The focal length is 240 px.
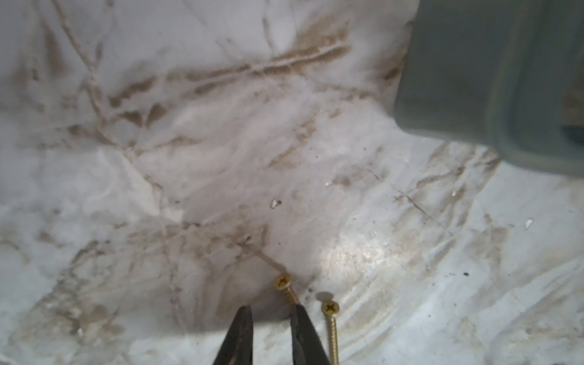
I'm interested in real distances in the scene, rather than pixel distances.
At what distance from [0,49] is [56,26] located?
18 millimetres

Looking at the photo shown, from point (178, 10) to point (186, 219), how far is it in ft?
0.21

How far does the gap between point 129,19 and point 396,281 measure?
129mm

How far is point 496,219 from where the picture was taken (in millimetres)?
104

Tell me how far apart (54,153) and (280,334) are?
0.345ft

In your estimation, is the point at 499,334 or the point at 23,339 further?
the point at 499,334

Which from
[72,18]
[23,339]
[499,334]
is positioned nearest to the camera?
[72,18]

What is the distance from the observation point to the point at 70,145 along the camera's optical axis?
0.245 ft

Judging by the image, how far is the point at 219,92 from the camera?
78 millimetres

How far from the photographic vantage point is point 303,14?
0.08m

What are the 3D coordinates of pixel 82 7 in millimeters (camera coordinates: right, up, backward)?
(-62, 48, -67)

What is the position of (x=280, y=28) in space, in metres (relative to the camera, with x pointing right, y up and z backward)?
(-0.004, 0.045, -0.076)

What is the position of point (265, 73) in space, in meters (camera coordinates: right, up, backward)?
(-0.009, 0.033, -0.079)

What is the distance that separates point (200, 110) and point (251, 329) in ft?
0.24

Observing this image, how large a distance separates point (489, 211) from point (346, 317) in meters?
0.07

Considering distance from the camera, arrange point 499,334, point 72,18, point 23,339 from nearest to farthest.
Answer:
point 72,18, point 23,339, point 499,334

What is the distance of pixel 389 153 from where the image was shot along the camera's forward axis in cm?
9.1

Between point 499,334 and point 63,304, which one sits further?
point 499,334

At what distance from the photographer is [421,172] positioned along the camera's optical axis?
94 mm

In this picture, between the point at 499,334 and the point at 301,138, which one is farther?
the point at 499,334

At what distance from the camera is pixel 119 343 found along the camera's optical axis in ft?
0.31

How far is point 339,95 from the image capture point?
0.274 feet

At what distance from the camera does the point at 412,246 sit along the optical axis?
101 millimetres
